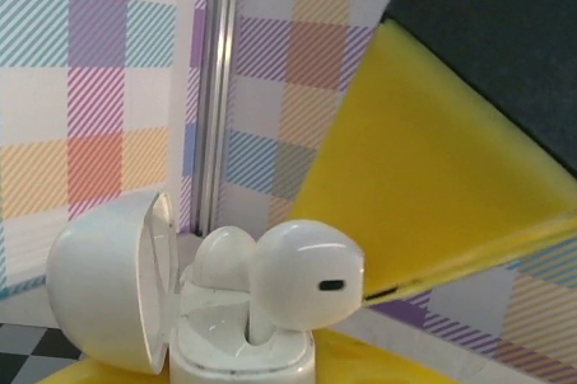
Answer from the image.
which way must the white oval charging case seen at (113, 258) travel sideways to end up centred in the photo? right
Taking the white earbud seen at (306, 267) as reference, does the white oval charging case seen at (113, 258) lie to the right or left of it in the picture? left
Is the white earbud too broad to fit between fingers with a 0.03m opening? True or false? False
